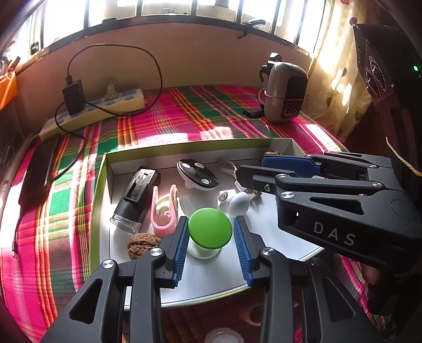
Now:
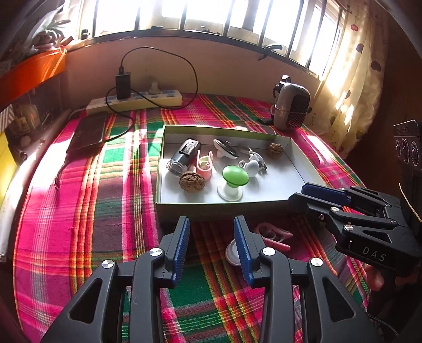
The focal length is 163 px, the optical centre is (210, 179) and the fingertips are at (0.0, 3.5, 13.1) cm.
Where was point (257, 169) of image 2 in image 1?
[248, 204]
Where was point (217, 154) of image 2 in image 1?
[185, 184]
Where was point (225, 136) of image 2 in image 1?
[197, 152]
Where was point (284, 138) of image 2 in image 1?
[282, 140]
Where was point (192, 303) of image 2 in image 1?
out of view
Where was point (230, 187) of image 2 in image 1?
[205, 249]
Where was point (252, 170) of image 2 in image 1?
[240, 210]
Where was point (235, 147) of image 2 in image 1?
[213, 163]
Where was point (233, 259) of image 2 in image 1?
out of view
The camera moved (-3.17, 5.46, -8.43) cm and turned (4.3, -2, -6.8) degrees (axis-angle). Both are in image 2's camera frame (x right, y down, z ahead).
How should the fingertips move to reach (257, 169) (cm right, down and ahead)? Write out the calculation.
Same point in image 1: (248, 204)
Lens distortion: small
Without the rotation = (248, 204) rotated by (-4.3, 2, 6.8) degrees = (251, 222)
Shift in y = 222 - 169 = 53 px
Pixels from centre = 222 - 179 = 43 px
Depth = (focal length * move down - pixels from centre * move ahead) / shift = (163 * 5.46 - 43 * (-8.43)) / 53 = (889.98 - (-362.49)) / 53 = 1252.47 / 53 = 23.6 cm
Right of the camera: about 7.0 cm
Down from the camera: about -1.4 cm
From the fingertips = (right, down, depth) - fingertips = (7.0, -1.4, 23.6) - (0.0, 3.5, 13.1) = (7.0, -4.9, 10.5) cm
Would closing now pinch that exact spot? no
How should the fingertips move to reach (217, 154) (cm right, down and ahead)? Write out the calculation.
Same point in image 1: (185, 184)
Lens distortion: small
Without the rotation = (185, 184) rotated by (-4.3, 2, 6.8) degrees = (190, 194)
Shift in y = 194 - 154 = 40 px
Pixels from centre = 194 - 179 = 15 px
Depth = (focal length * move down - pixels from centre * move ahead) / shift = (163 * 5.46 - 15 * (-8.43)) / 40 = (889.98 - (-126.45)) / 40 = 1016.43 / 40 = 25.4 cm
Right of the camera = (x - centre x) * depth / focal length = (217 - 210) * 25.4 / 163 = 1.1 cm
Down from the camera = (y - centre y) * depth / focal length = (154 - 179) * 25.4 / 163 = -3.9 cm
From the fingertips = (right, down, depth) - fingertips = (1.1, -3.9, 25.4) - (0.0, 3.5, 13.1) = (1.1, -7.4, 12.3) cm
Would closing now pinch that exact spot? no
